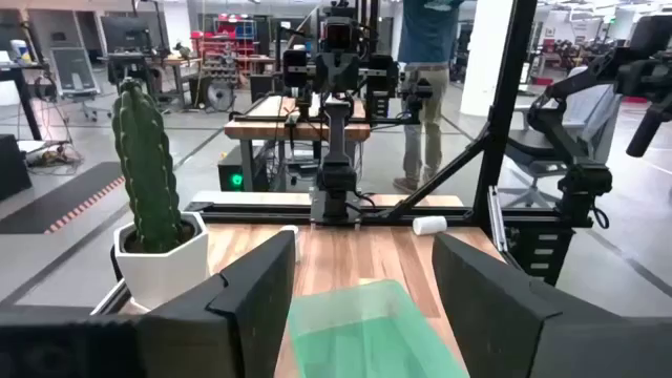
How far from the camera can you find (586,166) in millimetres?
744

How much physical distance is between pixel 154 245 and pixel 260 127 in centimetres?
136.0

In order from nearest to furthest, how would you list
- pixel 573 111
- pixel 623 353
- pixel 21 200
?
pixel 623 353, pixel 573 111, pixel 21 200

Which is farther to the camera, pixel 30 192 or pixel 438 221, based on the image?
pixel 30 192

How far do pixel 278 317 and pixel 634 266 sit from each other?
2.947m

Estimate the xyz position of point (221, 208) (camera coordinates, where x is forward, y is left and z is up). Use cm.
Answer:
(89.5, 30.9, -4.4)

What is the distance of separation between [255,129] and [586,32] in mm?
5332

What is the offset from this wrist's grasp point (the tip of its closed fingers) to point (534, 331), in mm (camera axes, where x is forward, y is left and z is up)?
(-48, -26, -6)

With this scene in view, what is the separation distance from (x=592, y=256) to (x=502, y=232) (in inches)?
83.35

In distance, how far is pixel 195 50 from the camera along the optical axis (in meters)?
5.057

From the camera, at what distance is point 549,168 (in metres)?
2.378

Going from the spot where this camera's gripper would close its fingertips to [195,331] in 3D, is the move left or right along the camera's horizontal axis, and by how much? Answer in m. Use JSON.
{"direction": "left", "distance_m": 0.030}

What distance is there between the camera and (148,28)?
4781mm

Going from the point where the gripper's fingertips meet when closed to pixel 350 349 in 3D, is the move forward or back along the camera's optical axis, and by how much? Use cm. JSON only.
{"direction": "forward", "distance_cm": 40.4}

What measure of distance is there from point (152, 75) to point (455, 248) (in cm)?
582.6

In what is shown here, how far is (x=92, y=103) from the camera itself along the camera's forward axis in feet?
16.702

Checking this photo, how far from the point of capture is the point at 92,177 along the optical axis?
10.925 feet

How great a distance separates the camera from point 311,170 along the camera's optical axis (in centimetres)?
276.7

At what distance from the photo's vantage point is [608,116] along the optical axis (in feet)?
6.478

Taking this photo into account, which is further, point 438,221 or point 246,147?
point 246,147

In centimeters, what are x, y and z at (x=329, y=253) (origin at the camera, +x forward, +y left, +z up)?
(74.4, 2.0, -13.5)

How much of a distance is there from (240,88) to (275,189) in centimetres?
332.5

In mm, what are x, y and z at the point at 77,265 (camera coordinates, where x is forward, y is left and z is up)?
(2081, 1618, -454)

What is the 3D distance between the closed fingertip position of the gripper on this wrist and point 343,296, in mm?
449

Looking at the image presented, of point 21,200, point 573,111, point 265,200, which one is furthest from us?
point 21,200

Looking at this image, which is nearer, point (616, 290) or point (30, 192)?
point (616, 290)

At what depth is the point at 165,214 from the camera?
20.33 inches
